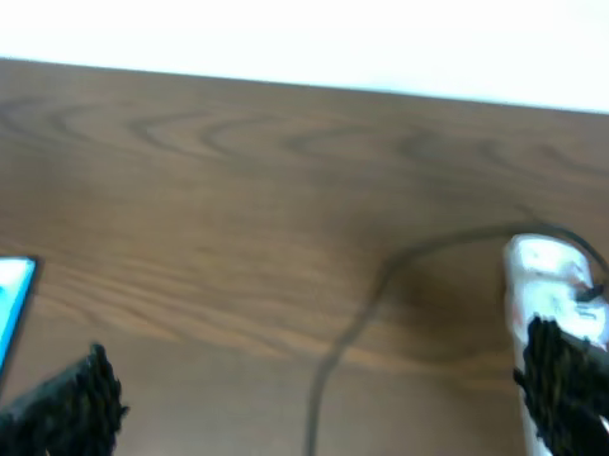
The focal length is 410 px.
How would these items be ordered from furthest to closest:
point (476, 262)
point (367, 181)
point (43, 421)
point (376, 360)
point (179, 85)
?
point (179, 85) > point (367, 181) > point (476, 262) > point (376, 360) > point (43, 421)

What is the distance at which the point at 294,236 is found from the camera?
432mm

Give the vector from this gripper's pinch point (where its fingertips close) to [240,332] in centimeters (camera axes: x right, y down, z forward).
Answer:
(-5.9, 6.2, 28.7)

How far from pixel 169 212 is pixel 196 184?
0.044 metres

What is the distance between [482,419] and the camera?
34.0 centimetres

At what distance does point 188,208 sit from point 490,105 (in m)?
0.395

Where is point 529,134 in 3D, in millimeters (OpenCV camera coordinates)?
(274, -113, 496)

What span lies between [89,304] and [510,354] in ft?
1.302

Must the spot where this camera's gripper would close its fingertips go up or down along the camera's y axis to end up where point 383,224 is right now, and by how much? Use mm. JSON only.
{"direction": "up", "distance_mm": 38}

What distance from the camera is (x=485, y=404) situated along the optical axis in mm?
346

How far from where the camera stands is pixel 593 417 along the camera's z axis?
72mm

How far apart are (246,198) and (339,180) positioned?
0.347 feet

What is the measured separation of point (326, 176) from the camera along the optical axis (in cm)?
47.0

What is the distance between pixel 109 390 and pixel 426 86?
0.518 m

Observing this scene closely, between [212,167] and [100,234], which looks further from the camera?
[212,167]

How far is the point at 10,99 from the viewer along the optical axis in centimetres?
54.7

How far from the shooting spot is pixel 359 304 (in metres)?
0.393

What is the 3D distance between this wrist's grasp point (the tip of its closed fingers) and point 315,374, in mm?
283

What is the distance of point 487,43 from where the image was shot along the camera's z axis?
1.500 feet

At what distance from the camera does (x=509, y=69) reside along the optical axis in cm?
47.9

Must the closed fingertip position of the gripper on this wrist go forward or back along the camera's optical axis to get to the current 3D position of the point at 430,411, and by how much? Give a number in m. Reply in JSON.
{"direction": "forward", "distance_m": 0.249}

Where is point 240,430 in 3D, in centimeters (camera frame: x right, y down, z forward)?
(-5.3, 16.8, 34.1)

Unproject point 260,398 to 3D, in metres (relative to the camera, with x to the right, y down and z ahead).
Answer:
(-0.037, 0.146, 0.353)

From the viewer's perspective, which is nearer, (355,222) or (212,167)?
(355,222)

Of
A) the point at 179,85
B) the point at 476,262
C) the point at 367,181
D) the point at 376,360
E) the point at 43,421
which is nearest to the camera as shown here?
the point at 43,421

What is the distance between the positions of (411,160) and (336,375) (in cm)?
25.8

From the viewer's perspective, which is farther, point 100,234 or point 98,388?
point 100,234
